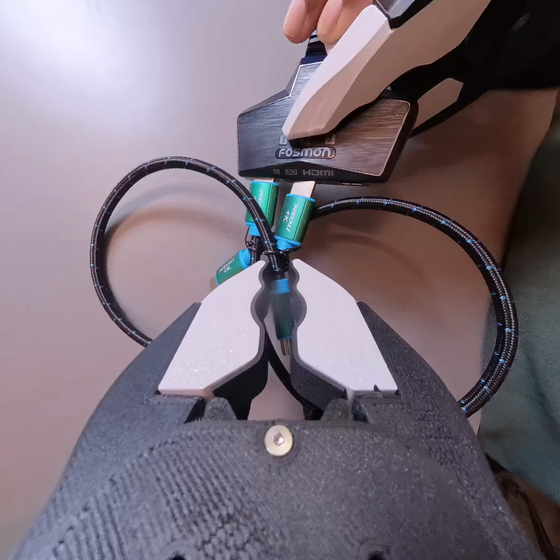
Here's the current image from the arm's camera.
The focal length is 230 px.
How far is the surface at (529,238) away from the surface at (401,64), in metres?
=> Approx. 0.207m.
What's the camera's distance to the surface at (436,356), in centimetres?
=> Approx. 21.8cm.
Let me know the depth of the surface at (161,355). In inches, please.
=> Approx. 2.9in.
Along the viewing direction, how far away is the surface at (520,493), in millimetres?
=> Approx. 1124mm.
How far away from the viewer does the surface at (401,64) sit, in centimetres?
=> Approx. 9.8cm.
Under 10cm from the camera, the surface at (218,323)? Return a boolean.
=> True
